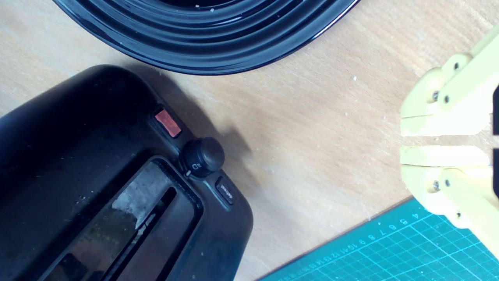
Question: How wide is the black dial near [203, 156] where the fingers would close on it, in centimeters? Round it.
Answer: Around 4 centimeters

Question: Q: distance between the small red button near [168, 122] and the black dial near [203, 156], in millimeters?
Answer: Around 42 millimeters

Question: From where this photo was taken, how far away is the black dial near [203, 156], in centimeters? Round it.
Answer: Around 24 centimeters

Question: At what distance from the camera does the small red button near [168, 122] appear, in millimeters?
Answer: Around 244 millimeters

